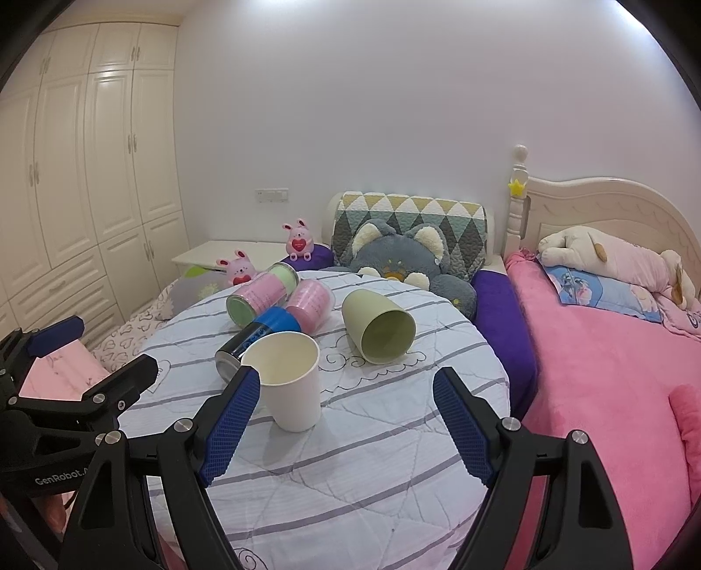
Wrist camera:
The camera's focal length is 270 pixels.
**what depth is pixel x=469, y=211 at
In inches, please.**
approximately 39.9 inches

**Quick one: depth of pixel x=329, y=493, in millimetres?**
approximately 190 millimetres

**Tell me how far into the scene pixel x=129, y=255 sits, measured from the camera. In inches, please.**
approximately 56.8 inches

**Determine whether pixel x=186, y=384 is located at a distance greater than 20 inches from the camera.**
no

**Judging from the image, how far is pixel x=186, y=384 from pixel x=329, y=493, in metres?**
approximately 0.231 metres

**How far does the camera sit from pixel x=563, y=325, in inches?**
approximately 23.5 inches

